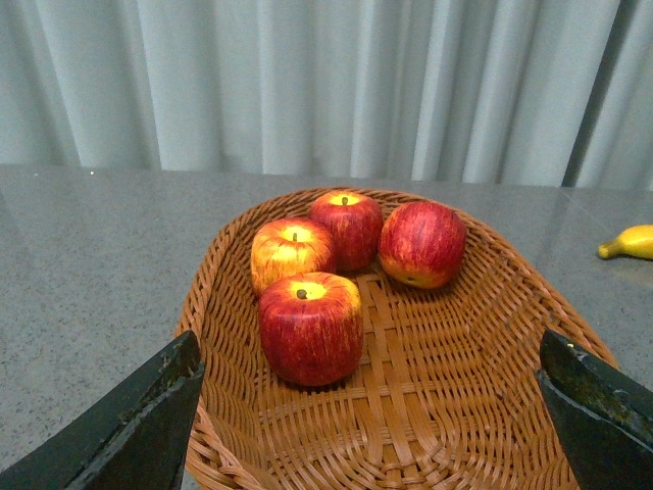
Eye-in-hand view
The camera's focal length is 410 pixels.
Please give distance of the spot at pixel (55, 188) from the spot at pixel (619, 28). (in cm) I get 81.9 cm.
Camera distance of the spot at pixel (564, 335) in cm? About 24.1 cm from the camera.
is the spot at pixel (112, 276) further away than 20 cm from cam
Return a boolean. true
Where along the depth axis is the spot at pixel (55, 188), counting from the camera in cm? 57.7 cm, roughly.
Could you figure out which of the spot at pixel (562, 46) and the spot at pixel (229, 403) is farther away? Probably the spot at pixel (562, 46).
